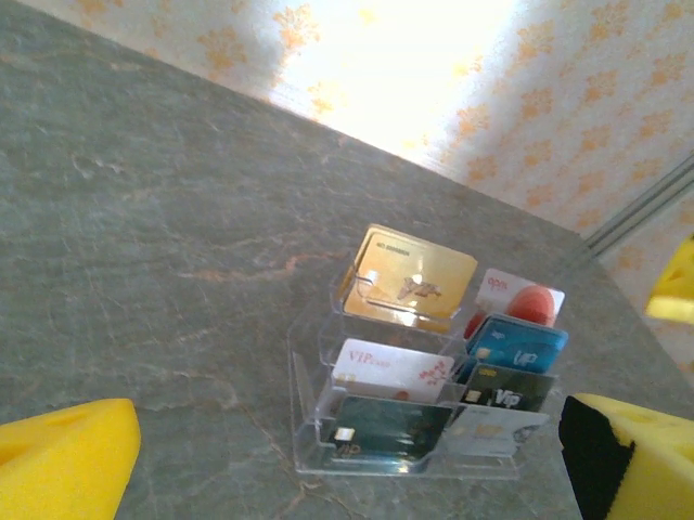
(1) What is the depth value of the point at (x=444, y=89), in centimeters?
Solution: About 58.9 cm.
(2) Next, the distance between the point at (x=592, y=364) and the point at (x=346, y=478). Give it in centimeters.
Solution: About 40.2 cm.
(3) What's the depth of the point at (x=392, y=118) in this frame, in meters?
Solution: About 0.610 m.
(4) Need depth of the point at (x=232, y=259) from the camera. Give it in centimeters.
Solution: About 34.7 cm.
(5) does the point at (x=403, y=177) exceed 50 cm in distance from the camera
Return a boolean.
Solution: True
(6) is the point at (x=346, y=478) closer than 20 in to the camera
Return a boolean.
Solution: True
